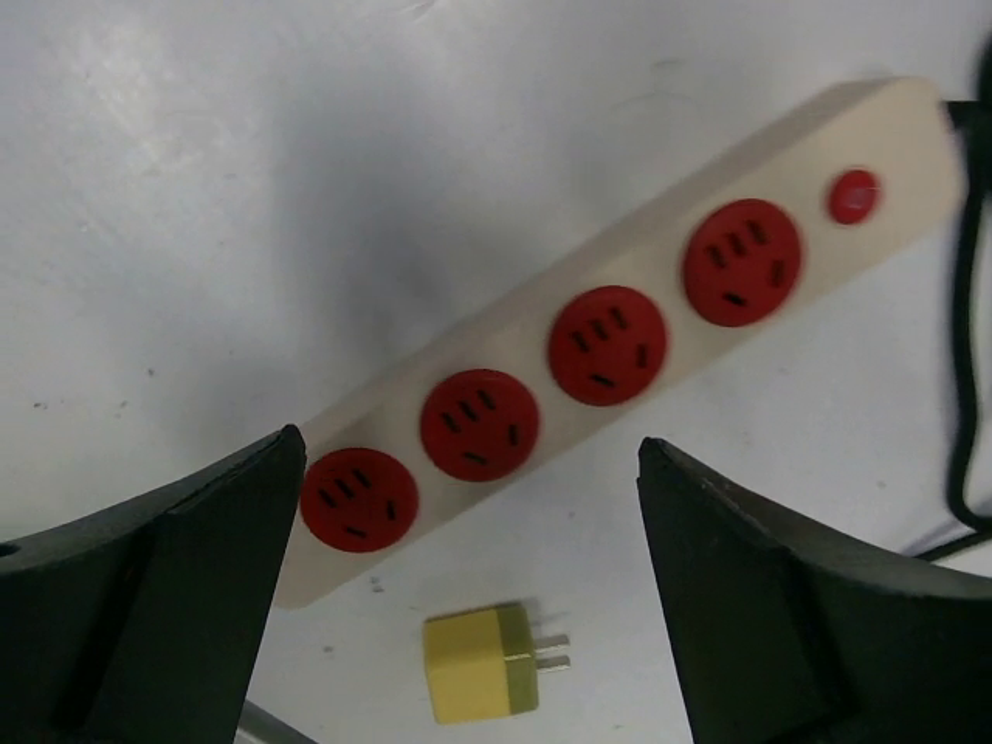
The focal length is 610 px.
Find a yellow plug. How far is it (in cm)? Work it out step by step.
Position in the image: (484, 665)
Endpoints: (484, 608), (506, 716)
Apparent size = √((506 − 484)² + (716 − 608)²) = 110 px
Real size ≈ 4.5 cm
Distance from the camera = focal length × real size / apparent size = 610 × 4.5 / 110 = 25.0 cm
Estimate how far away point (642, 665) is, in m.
0.294
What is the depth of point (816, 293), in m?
0.180
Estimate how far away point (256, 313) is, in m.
0.188
